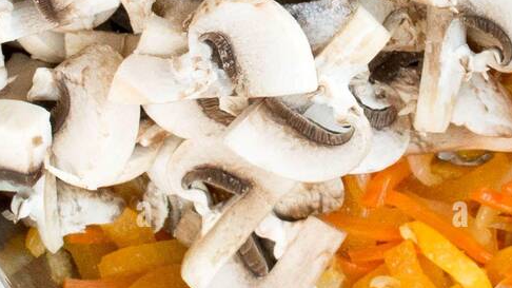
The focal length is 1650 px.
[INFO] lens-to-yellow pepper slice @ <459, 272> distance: 35.7 cm
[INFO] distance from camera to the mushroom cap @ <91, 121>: 34.7 cm
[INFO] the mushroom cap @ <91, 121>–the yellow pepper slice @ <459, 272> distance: 8.5 cm
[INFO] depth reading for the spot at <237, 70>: 33.8 cm
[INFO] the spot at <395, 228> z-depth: 36.7 cm
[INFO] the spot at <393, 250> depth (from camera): 36.4 cm
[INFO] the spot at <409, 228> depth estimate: 36.3 cm
